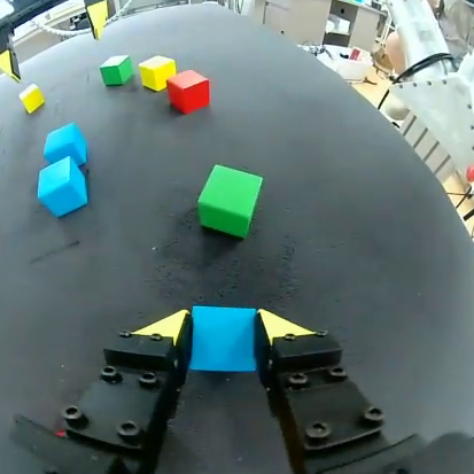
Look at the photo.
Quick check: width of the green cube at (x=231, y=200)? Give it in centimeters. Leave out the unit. 3.1
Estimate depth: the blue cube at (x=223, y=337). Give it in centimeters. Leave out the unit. 10.1
